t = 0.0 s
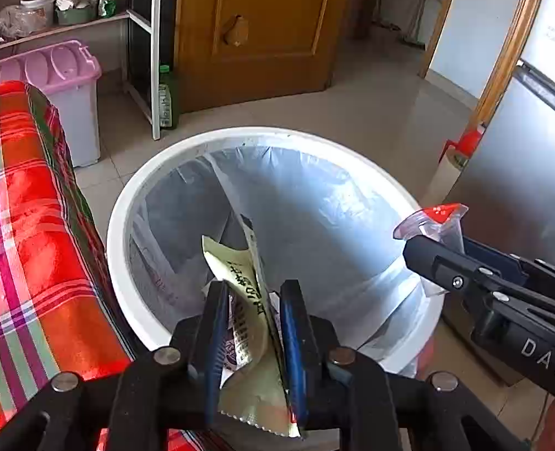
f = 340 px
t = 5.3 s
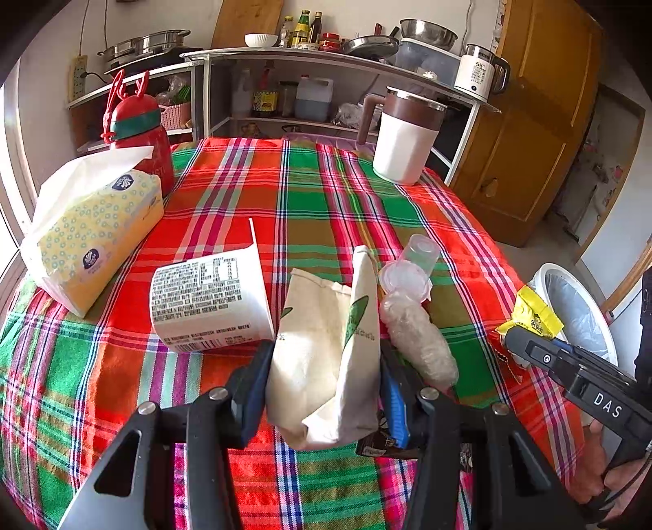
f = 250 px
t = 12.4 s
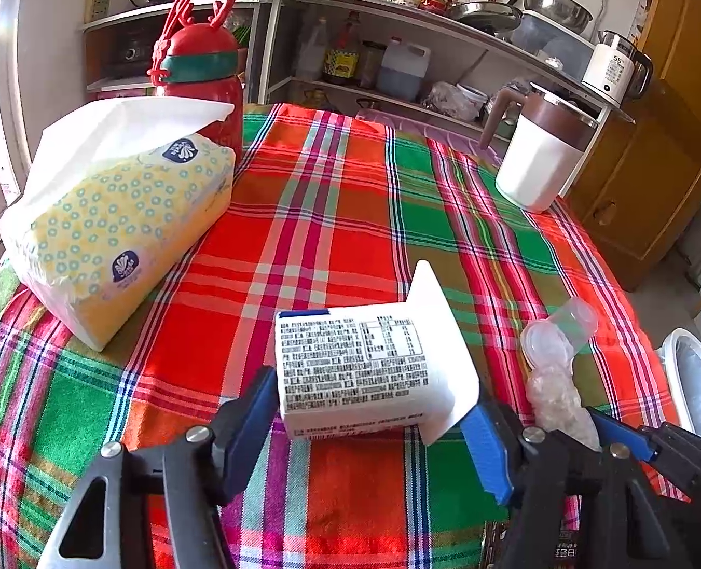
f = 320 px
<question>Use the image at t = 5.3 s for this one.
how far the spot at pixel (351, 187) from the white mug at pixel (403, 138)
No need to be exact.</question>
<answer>10 cm</answer>
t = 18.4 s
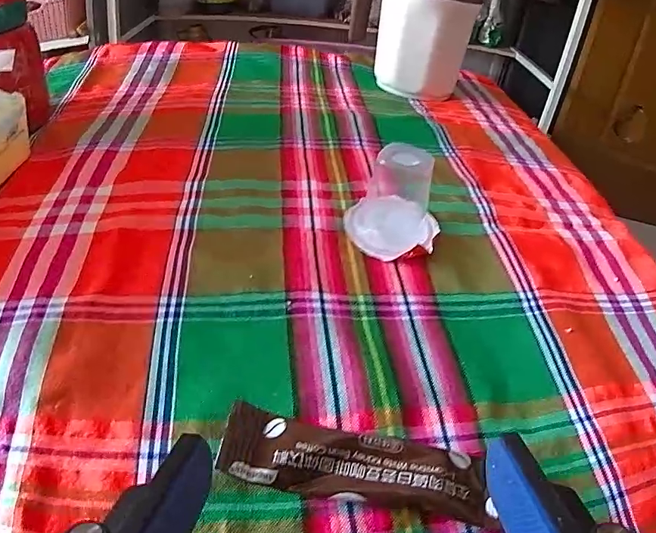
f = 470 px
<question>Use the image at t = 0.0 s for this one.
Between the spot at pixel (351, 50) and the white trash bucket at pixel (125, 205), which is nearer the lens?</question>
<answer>the white trash bucket at pixel (125, 205)</answer>
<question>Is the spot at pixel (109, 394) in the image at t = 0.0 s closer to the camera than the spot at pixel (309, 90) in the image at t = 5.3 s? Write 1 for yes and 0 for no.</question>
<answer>1</answer>
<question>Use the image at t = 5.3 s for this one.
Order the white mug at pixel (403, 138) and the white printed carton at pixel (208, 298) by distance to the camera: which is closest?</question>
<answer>the white printed carton</answer>
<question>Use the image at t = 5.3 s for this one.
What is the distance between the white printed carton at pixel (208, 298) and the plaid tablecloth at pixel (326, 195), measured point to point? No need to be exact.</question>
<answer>21 cm</answer>
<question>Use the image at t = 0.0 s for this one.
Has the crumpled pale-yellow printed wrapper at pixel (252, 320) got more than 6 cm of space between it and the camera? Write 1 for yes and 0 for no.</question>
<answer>1</answer>
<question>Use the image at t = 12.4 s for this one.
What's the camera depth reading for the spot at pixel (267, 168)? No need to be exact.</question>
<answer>26 cm</answer>
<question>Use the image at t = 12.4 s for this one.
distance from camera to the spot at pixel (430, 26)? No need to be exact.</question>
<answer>67 cm</answer>
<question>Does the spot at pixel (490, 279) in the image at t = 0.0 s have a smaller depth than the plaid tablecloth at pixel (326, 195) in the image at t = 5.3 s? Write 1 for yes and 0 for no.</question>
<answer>1</answer>
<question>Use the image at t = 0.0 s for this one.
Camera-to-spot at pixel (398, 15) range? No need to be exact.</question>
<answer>268 cm</answer>
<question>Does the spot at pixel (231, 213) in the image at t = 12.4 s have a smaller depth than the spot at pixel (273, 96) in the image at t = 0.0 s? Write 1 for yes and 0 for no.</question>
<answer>1</answer>
